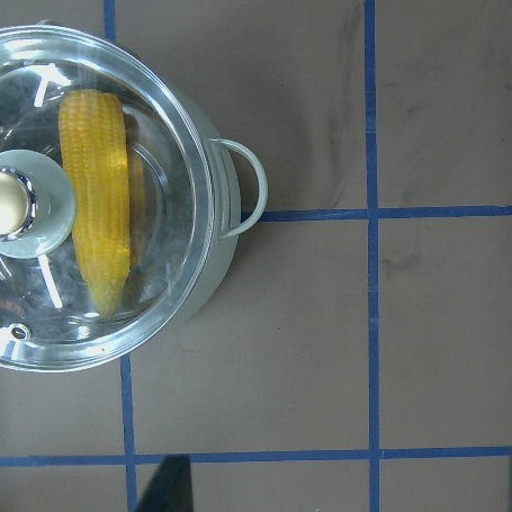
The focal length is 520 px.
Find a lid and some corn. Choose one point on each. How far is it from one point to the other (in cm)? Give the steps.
Lid: at (46, 298), depth ≈ 37.9 cm
Corn: at (93, 146), depth ≈ 37.3 cm
Offset across the image ≈ 11.6 cm
Depth offset = 37.9 − 37.3 = 0.6 cm
Straight-line distance = √(offset across the image² + depth offset²) = √(11.6² + 0.6²) = 11.6 cm
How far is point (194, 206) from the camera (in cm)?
38.0
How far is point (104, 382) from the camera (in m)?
0.51
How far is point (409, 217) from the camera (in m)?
0.50
